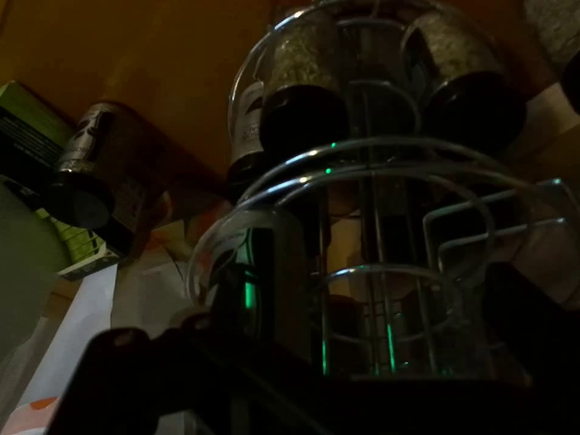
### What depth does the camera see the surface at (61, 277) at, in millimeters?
381 millimeters.

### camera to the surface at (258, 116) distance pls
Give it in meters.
0.250 meters.

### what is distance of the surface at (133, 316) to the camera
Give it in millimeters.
319 millimeters.

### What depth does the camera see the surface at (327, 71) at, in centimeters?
22.7 centimeters.

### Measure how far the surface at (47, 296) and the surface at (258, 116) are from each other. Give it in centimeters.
25.1 centimeters.

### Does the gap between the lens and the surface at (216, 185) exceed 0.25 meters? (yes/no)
Yes.

